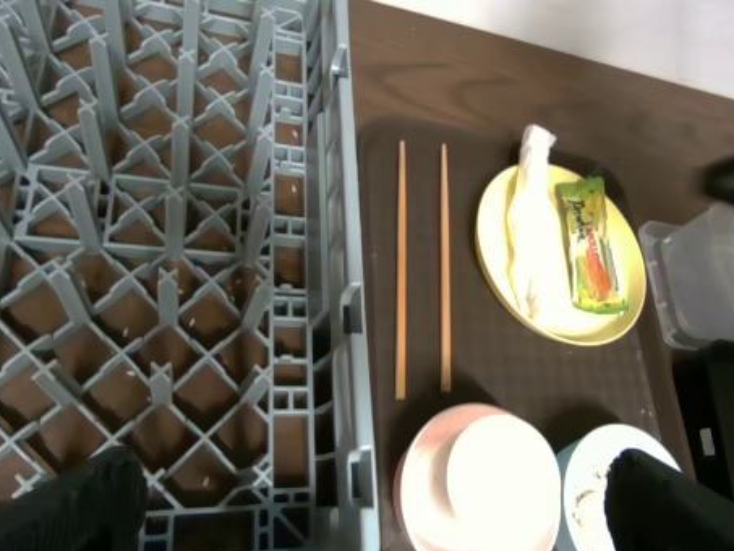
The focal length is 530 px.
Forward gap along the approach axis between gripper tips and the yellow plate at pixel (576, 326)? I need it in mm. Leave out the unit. 346
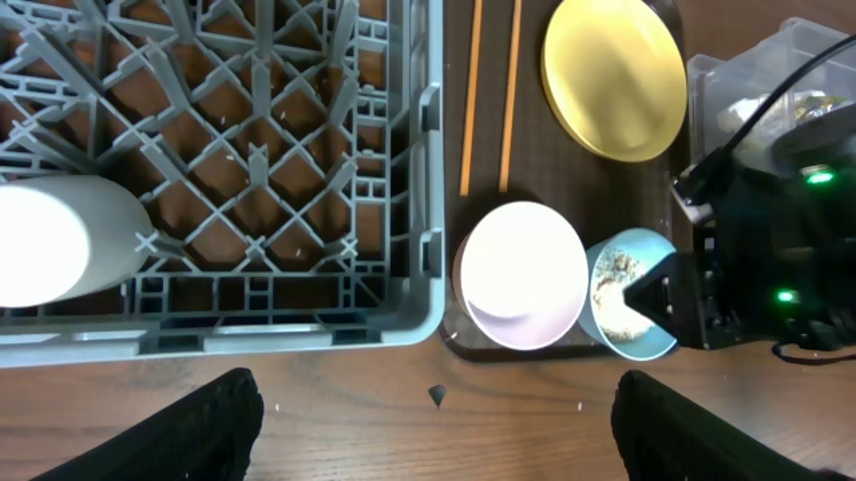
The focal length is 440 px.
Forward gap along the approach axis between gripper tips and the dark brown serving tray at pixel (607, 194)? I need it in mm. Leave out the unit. 352
